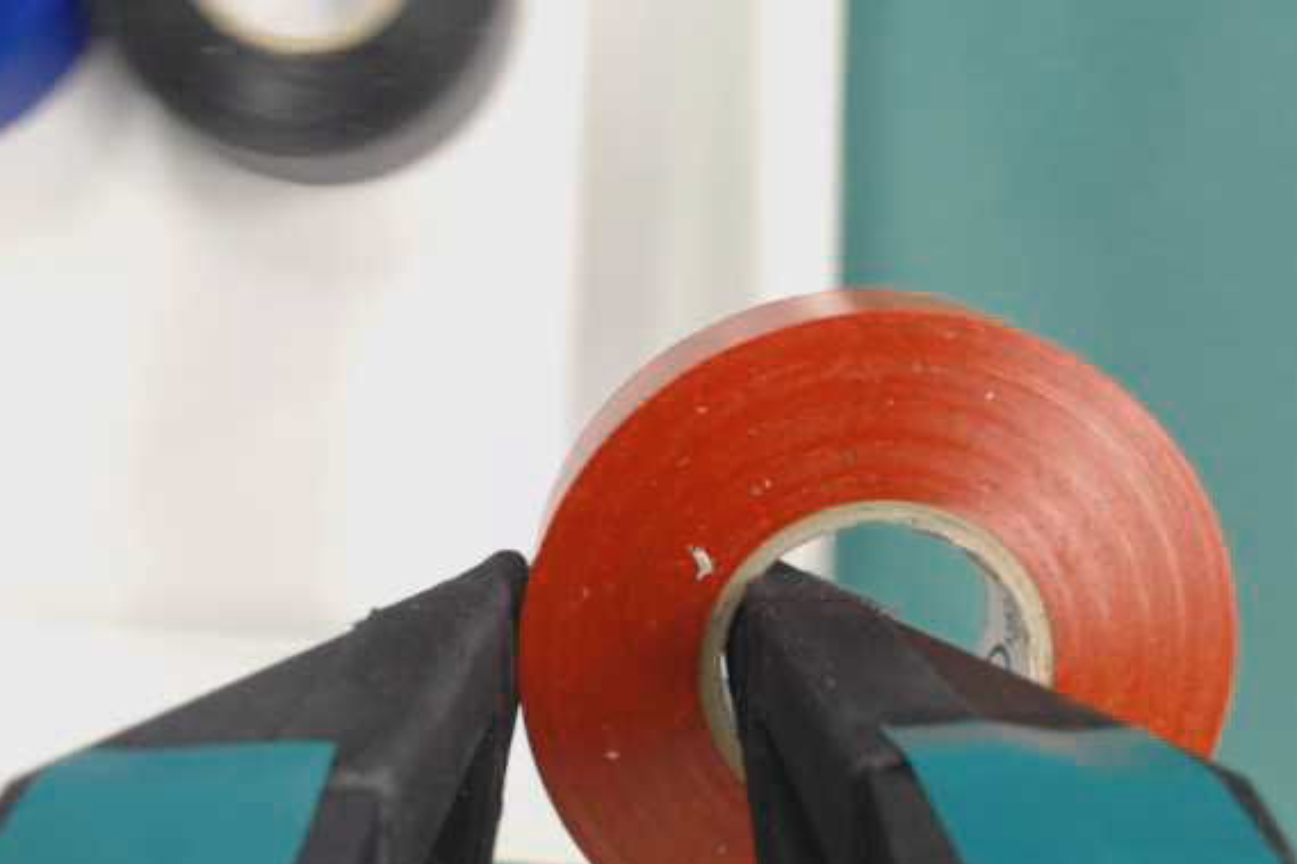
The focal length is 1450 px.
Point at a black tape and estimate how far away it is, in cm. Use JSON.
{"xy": [361, 108], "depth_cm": 22.9}
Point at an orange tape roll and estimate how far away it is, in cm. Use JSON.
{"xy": [826, 411], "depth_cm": 12.8}
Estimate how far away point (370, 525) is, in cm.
24.5
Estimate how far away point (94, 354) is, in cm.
25.0
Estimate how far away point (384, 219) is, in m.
0.247
